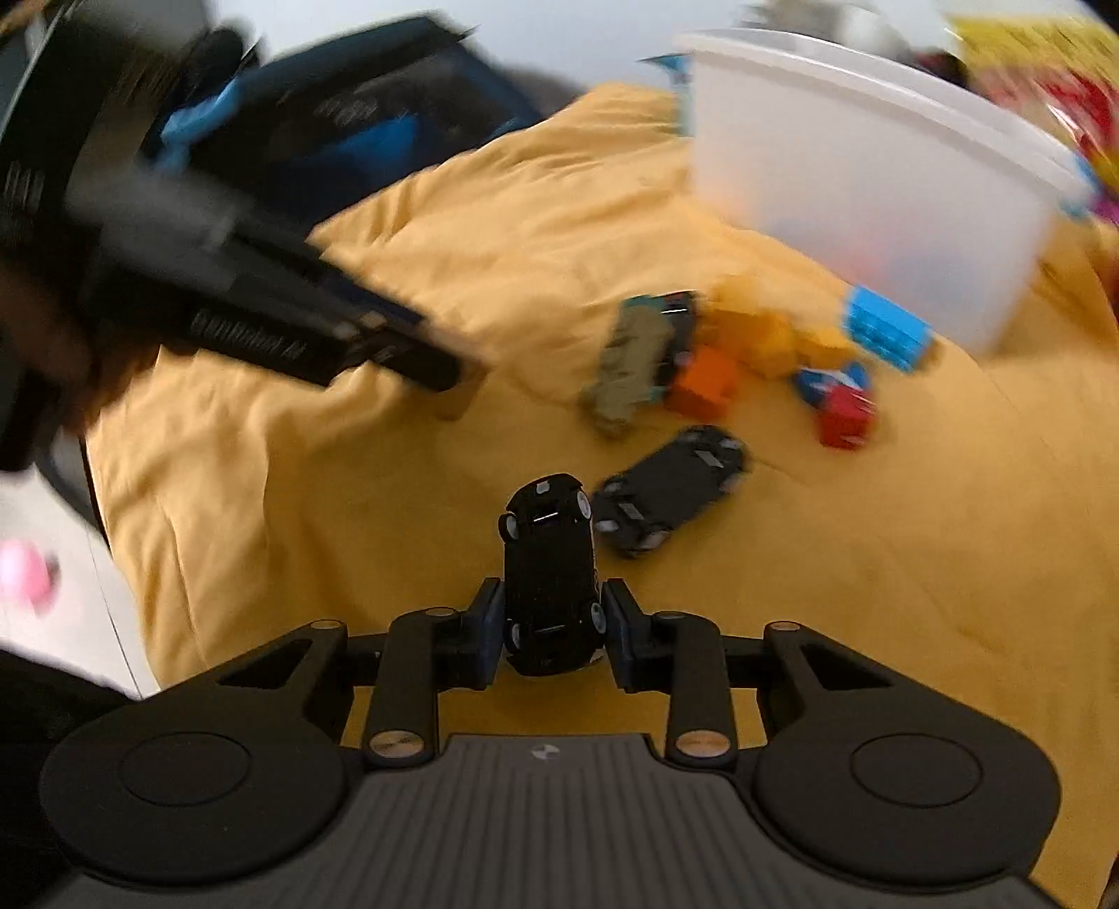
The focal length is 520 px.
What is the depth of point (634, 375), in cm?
21.6
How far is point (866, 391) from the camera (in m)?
0.221
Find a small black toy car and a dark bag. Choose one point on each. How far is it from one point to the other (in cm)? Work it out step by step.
Small black toy car: at (552, 573), depth ≈ 13.5 cm
Dark bag: at (392, 118), depth ≈ 63.0 cm
Gap across the image ≈ 61.0 cm
Depth gap = 63.0 - 13.5 = 49.5 cm
Distance = sqrt(gap across the image^2 + depth gap^2) = sqrt(61.0^2 + 49.5^2) = 78.6 cm
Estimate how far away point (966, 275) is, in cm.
21.0
